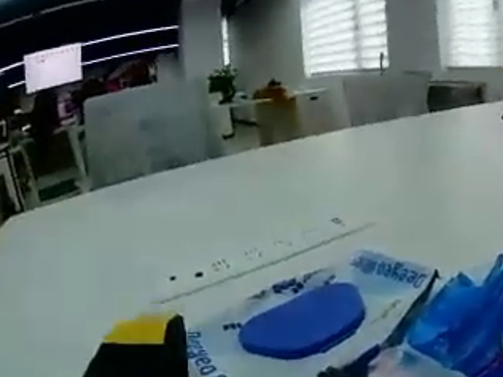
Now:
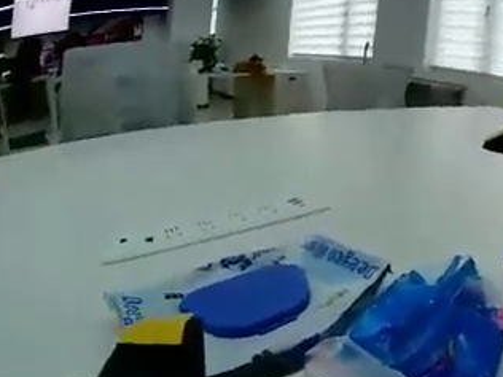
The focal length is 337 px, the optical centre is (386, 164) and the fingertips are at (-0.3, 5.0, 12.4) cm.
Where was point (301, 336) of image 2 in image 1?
[361, 349]
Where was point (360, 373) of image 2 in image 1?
out of view
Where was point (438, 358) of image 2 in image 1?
[494, 355]
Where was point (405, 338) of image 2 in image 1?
[461, 339]
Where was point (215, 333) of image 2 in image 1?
[276, 355]
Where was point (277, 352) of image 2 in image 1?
[341, 367]
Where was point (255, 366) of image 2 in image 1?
out of view
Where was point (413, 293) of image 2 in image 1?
[462, 296]
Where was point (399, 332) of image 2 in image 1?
[455, 334]
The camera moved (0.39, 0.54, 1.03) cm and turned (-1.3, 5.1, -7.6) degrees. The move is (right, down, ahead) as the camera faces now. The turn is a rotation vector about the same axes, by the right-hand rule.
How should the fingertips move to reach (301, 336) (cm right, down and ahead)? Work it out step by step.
Match in image 1: (361, 349)
Lens distortion: too large to triangulate
Depth by eye ~ 19.2 cm
Right of the camera ~ -5.4 cm
Down from the camera ~ 11.1 cm
From the fingertips = (right, down, depth) - fingertips = (-5.4, 11.1, 19.2) - (-0.3, 5.0, 12.4) = (-5.1, 6.1, 6.8) cm
Between the fingers? no
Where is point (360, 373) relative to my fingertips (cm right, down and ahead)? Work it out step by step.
Match in image 1: out of view, so can't triangulate
Depth by eye ~ 15.1 cm
Right of the camera ~ -1.3 cm
Down from the camera ~ 10.9 cm
From the fingertips = (right, down, depth) - fingertips = (-1.3, 10.9, 15.1) - (-0.3, 5.0, 12.4) = (-1.0, 5.9, 2.7) cm
Between the fingers? no
